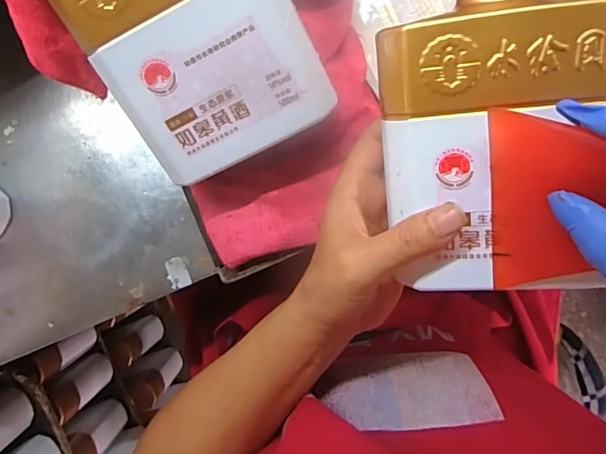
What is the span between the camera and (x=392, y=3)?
0.322 meters

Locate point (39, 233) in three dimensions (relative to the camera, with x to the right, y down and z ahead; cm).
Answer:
(-21.9, 0.4, 37.5)

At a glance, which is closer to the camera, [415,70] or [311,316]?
[415,70]

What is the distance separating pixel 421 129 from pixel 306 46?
0.079 metres

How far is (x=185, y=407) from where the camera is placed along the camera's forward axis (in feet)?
1.039

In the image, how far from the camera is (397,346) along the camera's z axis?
35.3 centimetres

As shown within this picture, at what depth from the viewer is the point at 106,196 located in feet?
1.201

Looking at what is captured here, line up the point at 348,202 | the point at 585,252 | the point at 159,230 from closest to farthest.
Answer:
the point at 585,252, the point at 348,202, the point at 159,230

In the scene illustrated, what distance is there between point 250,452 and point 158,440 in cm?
6.3

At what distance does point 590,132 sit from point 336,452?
199mm

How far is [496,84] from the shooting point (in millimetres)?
205

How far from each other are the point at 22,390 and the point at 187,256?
0.357 m

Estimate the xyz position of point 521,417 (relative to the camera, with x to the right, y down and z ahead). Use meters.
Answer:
(0.133, 0.114, 0.301)

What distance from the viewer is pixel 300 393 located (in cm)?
30.8

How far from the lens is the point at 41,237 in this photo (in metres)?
0.375

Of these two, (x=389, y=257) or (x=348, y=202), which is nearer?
(x=389, y=257)

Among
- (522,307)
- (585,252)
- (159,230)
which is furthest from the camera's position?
(522,307)

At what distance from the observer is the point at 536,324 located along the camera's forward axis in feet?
1.523

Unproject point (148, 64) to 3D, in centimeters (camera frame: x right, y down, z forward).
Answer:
(-8.2, -8.6, 23.0)

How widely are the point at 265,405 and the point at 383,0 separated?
29.2 cm

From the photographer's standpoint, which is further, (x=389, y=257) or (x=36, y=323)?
(x=36, y=323)

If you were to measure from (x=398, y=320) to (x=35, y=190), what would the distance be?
324mm

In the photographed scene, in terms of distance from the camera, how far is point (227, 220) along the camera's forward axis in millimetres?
302
